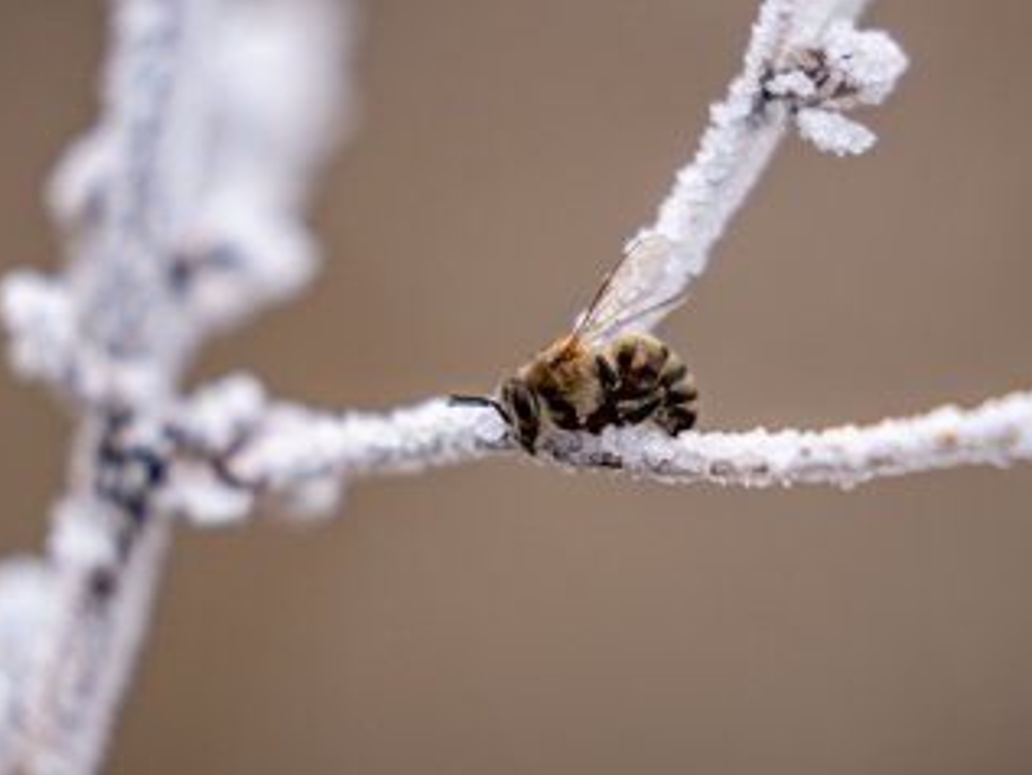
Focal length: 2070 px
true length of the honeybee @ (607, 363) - 13 mm
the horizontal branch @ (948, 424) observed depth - 120 mm
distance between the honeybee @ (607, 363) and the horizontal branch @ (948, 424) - 20 mm
